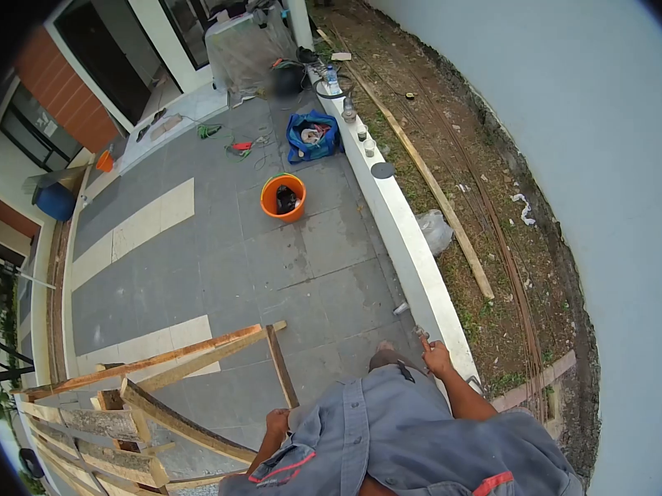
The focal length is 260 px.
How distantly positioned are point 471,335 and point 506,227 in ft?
2.40

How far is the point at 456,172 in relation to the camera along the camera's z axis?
5.017ft

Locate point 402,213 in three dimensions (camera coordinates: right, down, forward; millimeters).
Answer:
(330, -163, 1149)

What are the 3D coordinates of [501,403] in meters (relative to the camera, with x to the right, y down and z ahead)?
(0.928, 0.845, 0.971)

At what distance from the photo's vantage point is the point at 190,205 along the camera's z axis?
5.930 ft

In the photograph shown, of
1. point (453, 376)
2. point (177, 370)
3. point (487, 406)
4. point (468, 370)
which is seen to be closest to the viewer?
point (487, 406)

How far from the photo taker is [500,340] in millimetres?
1092

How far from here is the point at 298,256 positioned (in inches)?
62.68

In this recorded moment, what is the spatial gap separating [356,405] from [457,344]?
0.77 metres

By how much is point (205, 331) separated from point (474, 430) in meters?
1.68

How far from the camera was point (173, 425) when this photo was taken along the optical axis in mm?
404

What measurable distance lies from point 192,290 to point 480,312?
184.6cm

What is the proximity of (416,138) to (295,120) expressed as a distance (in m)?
0.87

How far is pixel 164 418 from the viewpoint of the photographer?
1.289ft

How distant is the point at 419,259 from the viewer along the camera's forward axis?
3.458ft

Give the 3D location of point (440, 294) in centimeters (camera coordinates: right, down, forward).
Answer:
(45.8, 19.2, 99.2)

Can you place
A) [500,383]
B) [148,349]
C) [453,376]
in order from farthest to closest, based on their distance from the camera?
[148,349] > [500,383] > [453,376]

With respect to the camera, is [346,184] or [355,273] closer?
[355,273]

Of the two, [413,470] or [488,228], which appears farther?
[488,228]

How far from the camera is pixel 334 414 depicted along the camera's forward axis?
0.32 metres

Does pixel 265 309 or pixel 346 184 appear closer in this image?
pixel 265 309

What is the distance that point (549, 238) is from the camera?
1194mm

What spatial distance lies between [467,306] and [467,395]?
2.937 feet
